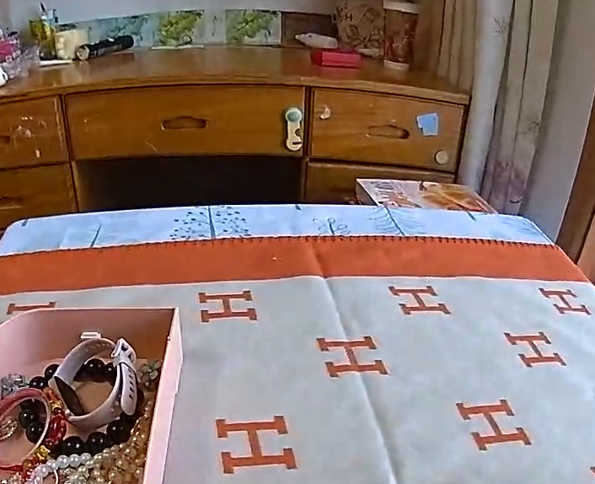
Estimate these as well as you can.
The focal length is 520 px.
est. distance the surface at (47, 100) to the surface at (529, 45): 99 cm.
est. distance the surface at (563, 13) to the surface at (9, 271): 108 cm.
est. distance the surface at (250, 34) to the surface at (303, 274): 118 cm.
sensor-to-surface at (303, 274) distance: 49 cm.
